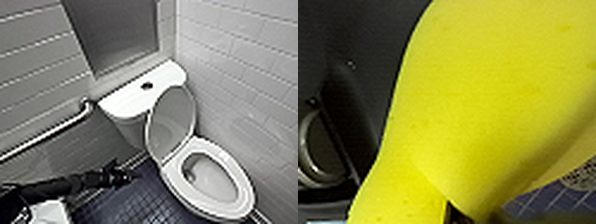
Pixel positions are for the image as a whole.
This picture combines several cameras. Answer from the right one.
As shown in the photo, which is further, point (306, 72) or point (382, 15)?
point (306, 72)

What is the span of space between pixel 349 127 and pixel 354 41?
12.5 centimetres

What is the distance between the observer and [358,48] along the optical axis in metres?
0.289

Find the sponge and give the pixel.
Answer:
(504, 101)

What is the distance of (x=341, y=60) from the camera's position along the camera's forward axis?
299 mm

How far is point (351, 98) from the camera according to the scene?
0.304 m

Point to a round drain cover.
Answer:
(587, 172)

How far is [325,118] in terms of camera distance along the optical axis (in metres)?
0.287

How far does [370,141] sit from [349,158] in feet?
0.129

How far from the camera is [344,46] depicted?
0.960 feet

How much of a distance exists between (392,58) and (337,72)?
9.2cm

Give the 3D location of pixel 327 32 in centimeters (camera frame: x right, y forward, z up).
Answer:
(-17.6, 29.3, 11.8)

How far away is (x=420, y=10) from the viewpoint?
0.830 feet

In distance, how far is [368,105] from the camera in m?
0.312

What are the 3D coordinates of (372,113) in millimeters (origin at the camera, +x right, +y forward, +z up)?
(-115, 314, -2)

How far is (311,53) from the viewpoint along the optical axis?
0.347 m

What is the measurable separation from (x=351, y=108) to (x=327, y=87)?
4.7cm
